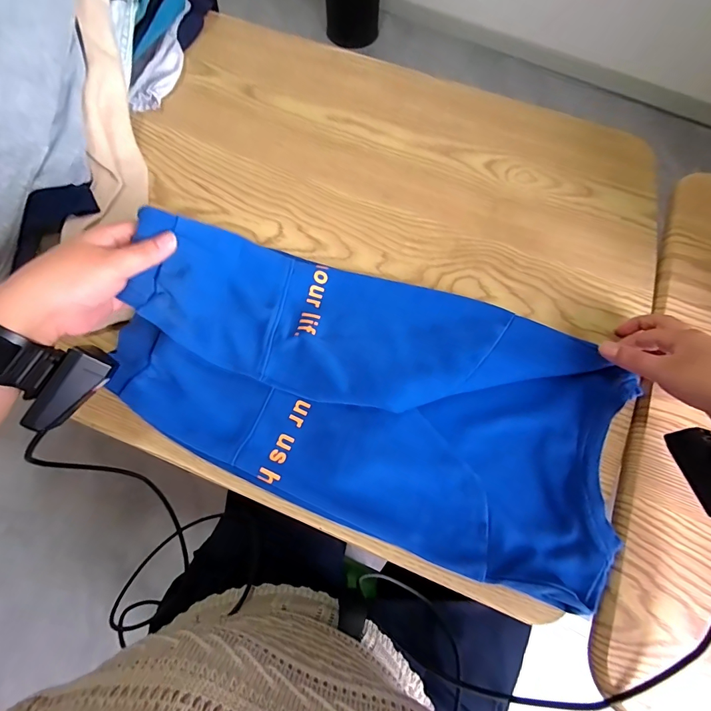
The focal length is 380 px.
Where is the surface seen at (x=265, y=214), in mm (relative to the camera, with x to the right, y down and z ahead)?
(-108, -169, 459)

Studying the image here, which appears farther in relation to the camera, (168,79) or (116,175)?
(168,79)

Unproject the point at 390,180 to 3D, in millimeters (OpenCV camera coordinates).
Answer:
(43, -216, 472)

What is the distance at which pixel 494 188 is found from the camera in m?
0.475

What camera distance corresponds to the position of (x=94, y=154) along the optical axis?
431 millimetres

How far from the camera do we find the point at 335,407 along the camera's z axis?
0.359 metres

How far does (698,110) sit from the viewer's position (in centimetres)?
127.1

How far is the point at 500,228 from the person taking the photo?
45.6 cm

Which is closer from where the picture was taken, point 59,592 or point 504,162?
point 504,162

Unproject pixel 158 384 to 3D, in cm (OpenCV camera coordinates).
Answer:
(-18.4, 2.7, 35.6)

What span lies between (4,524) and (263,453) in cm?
111.0

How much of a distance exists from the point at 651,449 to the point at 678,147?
1642 millimetres

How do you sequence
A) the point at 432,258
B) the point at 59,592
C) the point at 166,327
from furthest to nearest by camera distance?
the point at 59,592 → the point at 432,258 → the point at 166,327

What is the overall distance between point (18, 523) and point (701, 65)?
7.982 feet

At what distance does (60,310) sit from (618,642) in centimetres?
50.6

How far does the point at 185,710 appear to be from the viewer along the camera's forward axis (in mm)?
189

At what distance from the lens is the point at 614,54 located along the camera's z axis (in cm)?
140.9

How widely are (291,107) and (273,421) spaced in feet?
1.409

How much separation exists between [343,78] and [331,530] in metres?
0.582

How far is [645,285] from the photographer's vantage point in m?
0.431

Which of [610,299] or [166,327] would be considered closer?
[166,327]

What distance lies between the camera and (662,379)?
1.066ft

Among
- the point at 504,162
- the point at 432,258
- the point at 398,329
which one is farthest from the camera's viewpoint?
the point at 504,162
